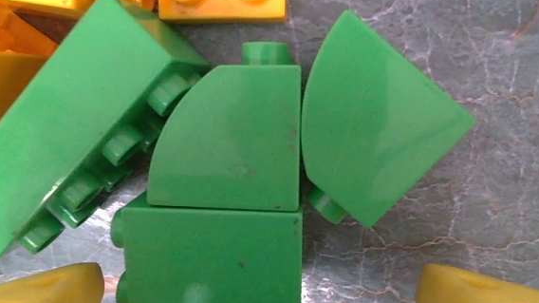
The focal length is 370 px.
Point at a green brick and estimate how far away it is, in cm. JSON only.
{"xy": [95, 106], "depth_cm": 7.5}
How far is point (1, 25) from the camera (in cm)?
9.9
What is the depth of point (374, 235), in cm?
10.5
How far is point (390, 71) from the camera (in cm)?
6.7
